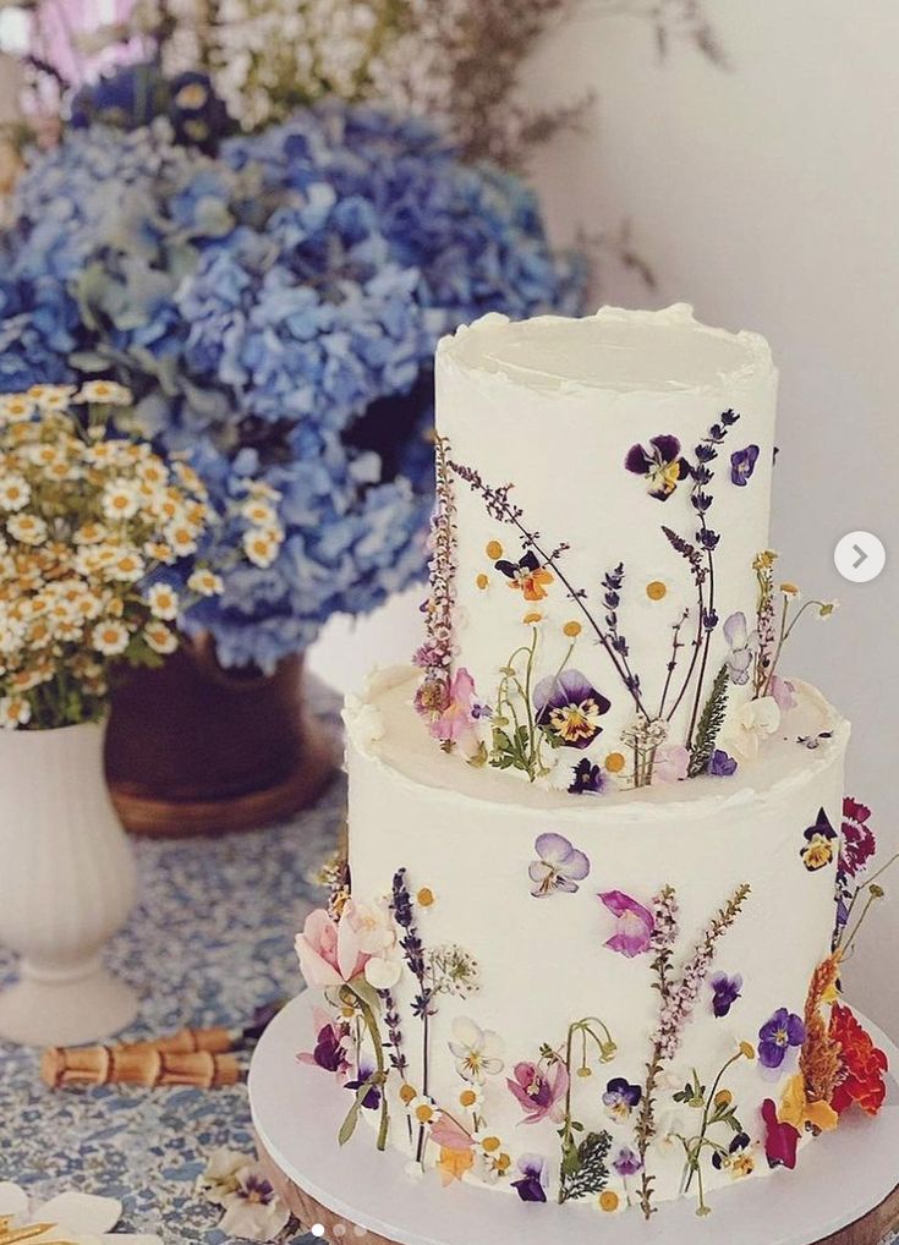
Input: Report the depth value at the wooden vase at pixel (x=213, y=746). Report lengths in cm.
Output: 147.4
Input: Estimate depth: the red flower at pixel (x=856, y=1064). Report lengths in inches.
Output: 41.5
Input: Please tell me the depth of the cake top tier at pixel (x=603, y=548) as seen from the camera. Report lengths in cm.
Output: 97.9
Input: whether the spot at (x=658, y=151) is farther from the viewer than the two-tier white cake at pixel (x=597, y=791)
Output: Yes.
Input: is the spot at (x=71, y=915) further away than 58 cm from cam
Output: Yes.
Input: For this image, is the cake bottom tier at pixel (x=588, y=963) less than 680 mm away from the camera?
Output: No.
